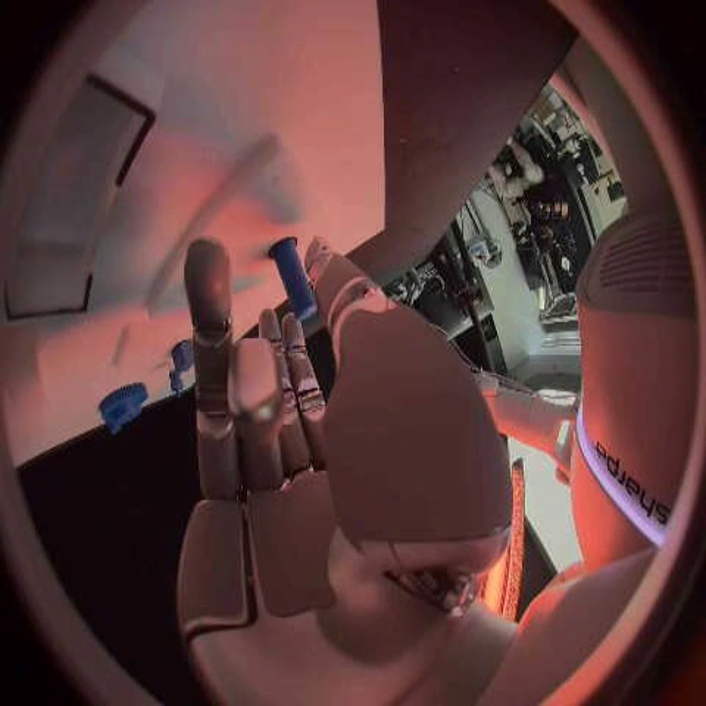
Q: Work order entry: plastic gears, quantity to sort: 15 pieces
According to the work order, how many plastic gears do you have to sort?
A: 15 pieces
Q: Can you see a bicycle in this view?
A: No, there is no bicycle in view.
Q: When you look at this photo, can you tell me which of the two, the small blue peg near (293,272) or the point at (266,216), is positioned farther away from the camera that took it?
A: The small blue peg near (293,272) is further away.
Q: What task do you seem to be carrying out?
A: I seem to be reaching for small blue parts on a table with a robotic hand.
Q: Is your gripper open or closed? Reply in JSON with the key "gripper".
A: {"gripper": "open"}
